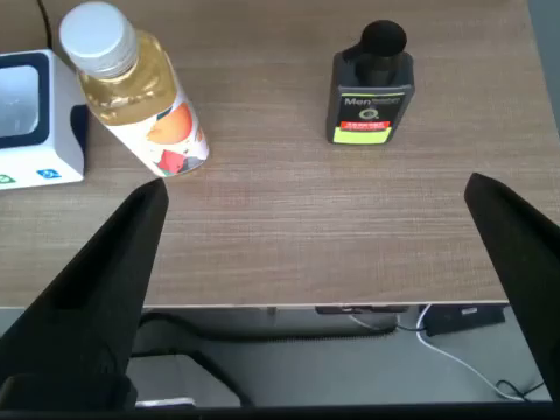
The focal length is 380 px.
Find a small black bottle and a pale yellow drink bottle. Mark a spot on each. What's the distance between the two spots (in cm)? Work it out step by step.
Small black bottle: at (371, 95), depth ~ 29.3 cm
Pale yellow drink bottle: at (140, 99), depth ~ 24.6 cm
Difference in the image plane ~ 16.2 cm
Depth difference = 29.3 - 24.6 = 4.7 cm
Total distance = sqrt(difference in the image plane**2 + depth difference**2) = sqrt(16.2**2 + 4.7**2) = 16.9 cm
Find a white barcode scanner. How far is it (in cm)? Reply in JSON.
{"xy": [13, 117], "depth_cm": 34.1}
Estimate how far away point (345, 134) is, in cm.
35.6
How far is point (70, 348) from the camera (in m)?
0.07
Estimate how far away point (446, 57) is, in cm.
40.4
